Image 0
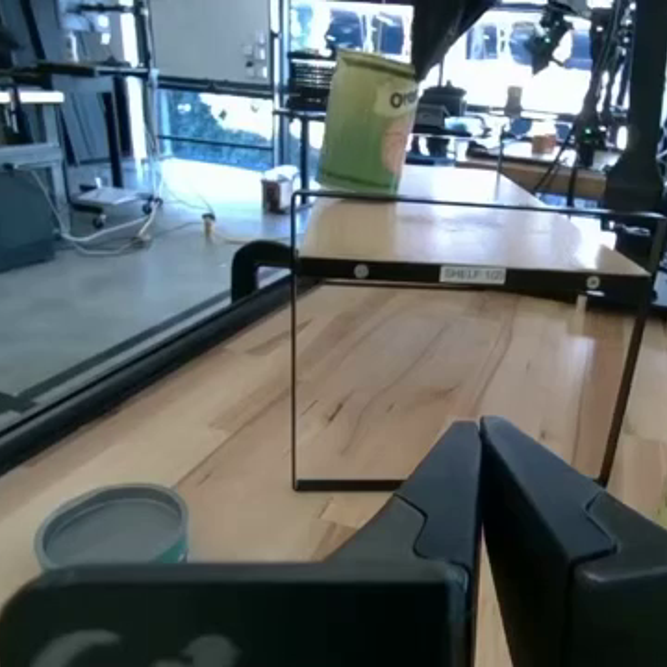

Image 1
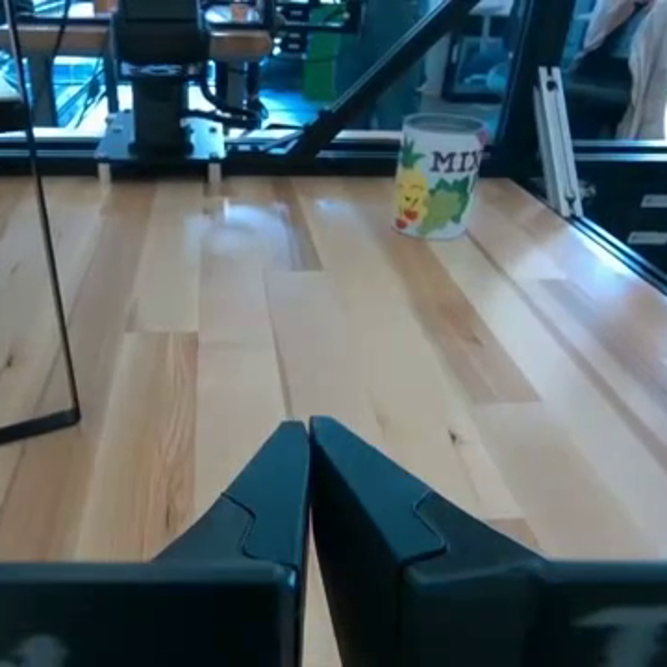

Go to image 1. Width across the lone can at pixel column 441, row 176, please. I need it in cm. 6.1
